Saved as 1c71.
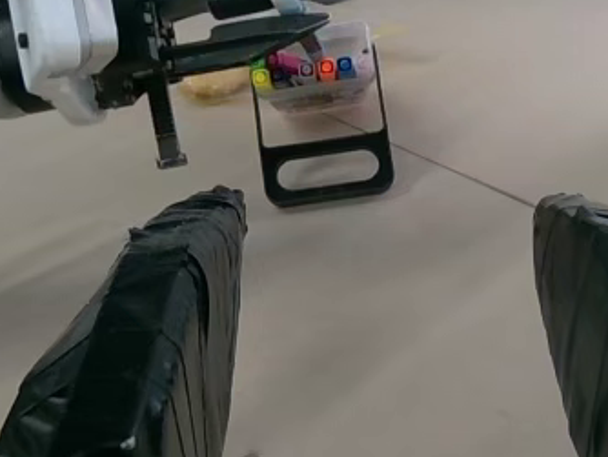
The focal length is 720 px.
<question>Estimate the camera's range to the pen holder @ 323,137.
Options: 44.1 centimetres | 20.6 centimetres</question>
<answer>44.1 centimetres</answer>
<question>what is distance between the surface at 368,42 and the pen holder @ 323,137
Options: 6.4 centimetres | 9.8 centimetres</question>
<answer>6.4 centimetres</answer>
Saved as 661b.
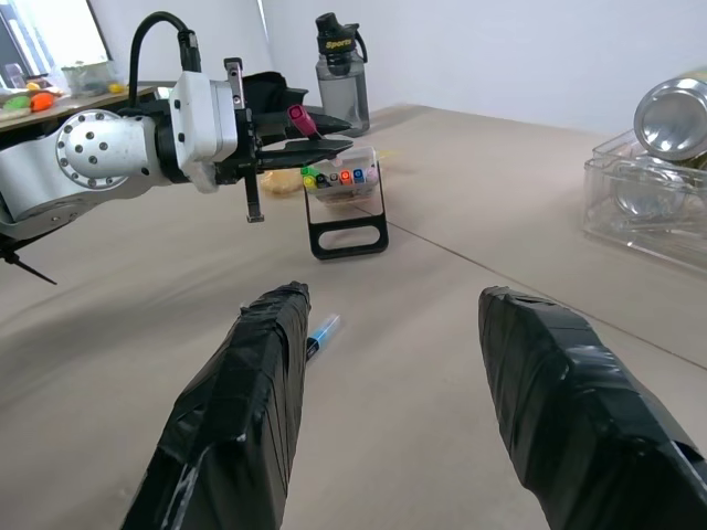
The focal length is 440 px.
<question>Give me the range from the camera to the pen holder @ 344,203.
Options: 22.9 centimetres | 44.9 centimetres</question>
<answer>44.9 centimetres</answer>
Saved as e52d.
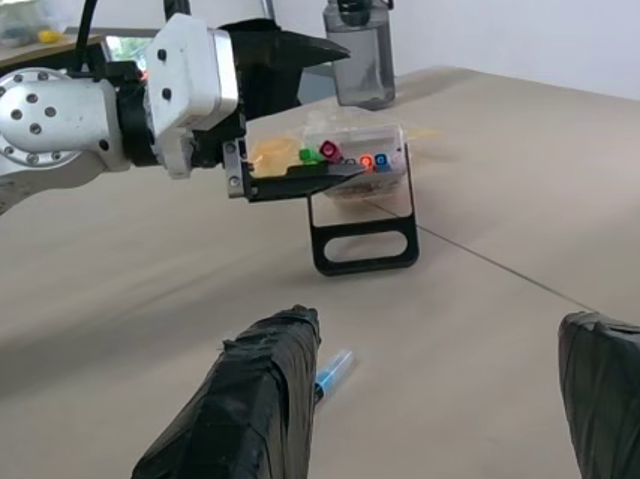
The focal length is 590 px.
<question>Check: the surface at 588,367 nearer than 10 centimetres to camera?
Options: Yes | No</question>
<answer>Yes</answer>
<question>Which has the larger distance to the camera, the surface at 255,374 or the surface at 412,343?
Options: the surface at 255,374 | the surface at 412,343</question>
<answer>the surface at 412,343</answer>
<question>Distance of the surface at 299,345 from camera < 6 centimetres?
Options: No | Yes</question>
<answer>No</answer>
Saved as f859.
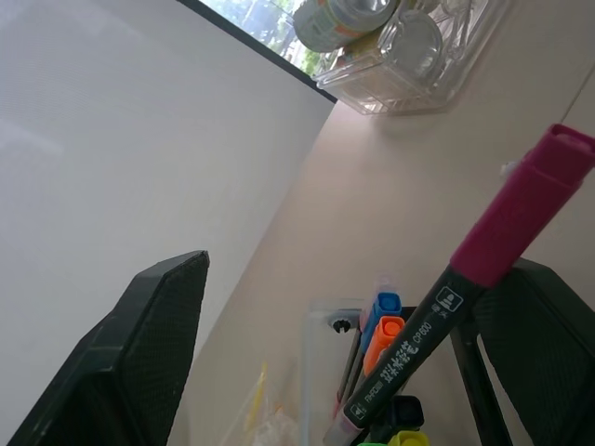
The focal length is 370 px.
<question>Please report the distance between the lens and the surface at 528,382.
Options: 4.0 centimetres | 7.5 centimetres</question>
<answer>7.5 centimetres</answer>
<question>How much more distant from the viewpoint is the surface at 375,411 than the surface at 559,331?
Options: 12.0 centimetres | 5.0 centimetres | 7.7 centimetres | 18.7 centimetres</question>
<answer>5.0 centimetres</answer>
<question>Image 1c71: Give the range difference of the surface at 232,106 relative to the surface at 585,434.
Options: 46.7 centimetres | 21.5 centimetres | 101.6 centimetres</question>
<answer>46.7 centimetres</answer>
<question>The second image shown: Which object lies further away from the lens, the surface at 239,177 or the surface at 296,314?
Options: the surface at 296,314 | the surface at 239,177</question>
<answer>the surface at 239,177</answer>
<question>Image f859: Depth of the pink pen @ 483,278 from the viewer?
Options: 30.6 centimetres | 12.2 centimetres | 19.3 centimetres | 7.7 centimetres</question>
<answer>7.7 centimetres</answer>
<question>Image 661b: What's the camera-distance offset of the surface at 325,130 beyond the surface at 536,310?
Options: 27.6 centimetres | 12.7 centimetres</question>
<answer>27.6 centimetres</answer>
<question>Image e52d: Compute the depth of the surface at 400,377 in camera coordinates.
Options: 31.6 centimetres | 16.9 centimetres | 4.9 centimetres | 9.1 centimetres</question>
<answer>31.6 centimetres</answer>
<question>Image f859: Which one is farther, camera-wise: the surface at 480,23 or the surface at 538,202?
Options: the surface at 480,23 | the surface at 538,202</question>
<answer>the surface at 480,23</answer>
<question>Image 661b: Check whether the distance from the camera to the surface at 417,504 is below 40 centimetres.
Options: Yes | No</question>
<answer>Yes</answer>
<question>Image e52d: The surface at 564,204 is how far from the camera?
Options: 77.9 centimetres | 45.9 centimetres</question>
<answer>45.9 centimetres</answer>
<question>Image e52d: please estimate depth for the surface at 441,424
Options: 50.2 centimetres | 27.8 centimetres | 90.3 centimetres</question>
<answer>27.8 centimetres</answer>
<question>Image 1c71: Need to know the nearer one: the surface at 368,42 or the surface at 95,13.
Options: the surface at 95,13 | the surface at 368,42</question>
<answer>the surface at 95,13</answer>
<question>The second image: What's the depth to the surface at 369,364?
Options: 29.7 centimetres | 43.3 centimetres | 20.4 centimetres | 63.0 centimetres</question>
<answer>29.7 centimetres</answer>
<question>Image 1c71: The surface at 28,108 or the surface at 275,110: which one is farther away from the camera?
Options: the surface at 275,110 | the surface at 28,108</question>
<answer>the surface at 275,110</answer>
